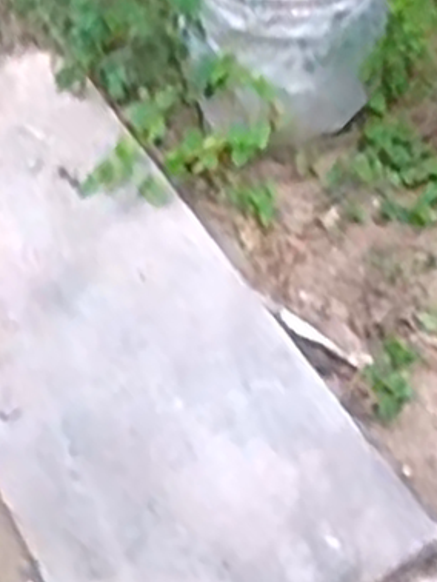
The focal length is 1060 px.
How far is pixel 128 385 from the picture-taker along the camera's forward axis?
157.5cm

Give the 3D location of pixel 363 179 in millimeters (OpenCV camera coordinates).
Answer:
(254, -194, 1854)

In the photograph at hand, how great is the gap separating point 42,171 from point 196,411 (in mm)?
568

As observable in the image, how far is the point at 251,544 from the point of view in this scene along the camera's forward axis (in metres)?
1.392

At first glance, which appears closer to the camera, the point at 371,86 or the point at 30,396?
the point at 30,396

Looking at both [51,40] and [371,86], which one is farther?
[51,40]

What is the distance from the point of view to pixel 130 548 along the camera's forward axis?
1.400 m

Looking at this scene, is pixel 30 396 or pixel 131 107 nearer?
pixel 30 396

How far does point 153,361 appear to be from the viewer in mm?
1605

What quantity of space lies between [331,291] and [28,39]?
83.2 centimetres

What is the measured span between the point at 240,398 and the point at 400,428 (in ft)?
0.793

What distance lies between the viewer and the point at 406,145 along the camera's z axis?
1.888 m

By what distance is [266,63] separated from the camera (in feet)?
5.848

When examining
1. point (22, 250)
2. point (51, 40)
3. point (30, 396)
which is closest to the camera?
point (30, 396)

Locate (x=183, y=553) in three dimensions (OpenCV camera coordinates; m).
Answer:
(-0.047, 0.350, 1.393)

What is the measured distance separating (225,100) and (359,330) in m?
0.465

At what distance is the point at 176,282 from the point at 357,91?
484 millimetres

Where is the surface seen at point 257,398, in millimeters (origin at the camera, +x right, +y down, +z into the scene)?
(58, 157, 1541)

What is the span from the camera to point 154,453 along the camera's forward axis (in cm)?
149.5

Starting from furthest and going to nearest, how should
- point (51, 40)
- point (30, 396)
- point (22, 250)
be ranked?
point (51, 40), point (22, 250), point (30, 396)

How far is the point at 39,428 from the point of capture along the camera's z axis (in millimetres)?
1526

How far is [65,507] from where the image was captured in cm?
144.6

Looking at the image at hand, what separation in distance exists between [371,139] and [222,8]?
363mm
